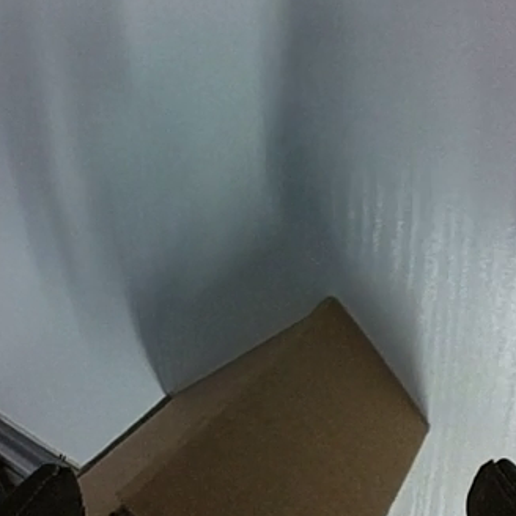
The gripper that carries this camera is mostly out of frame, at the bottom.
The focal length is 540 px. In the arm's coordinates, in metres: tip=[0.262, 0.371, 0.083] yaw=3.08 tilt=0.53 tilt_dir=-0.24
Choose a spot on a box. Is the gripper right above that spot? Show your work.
Box: pixel (254, 488)
Spot straight below the gripper: (413, 302)
Error right in the image ≈ -0.016 m
Error up in the image ≈ -0.022 m
Image right, in the arm's axes = (cos(yaw), sin(yaw)) = (cos(3.08), sin(3.08)) = (-0.998, 0.062)
Image up, in the arm's axes = (-sin(yaw), cos(yaw)) = (-0.062, -0.998)
Move = error right × image right + error up × image up = -0.016 × (-0.998, 0.062) + (-0.022) × (-0.062, -0.998) = (0.017, 0.021) m
Goal = tip + move = (0.262, 0.371) + (0.017, 0.021) = (0.279, 0.392) m
Distance to move = √(0.017² + 0.021²) = 0.027 m
Lined up (within 0.02 m)? 0.027 ≥ 0.02, so no
